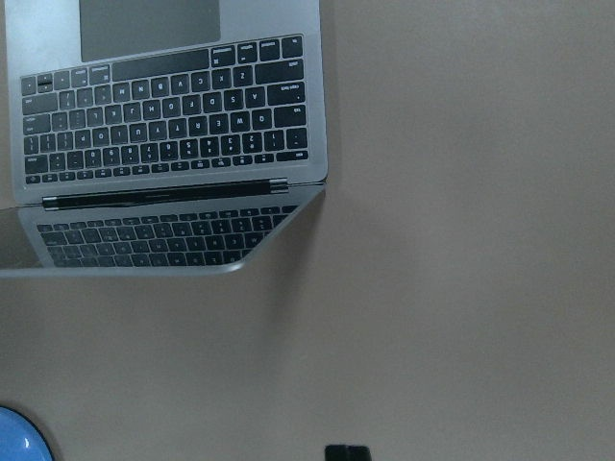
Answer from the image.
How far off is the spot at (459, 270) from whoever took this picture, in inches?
13.5 inches

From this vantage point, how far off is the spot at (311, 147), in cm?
35.8 centimeters

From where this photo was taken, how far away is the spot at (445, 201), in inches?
13.5 inches

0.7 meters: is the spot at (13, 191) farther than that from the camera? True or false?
false

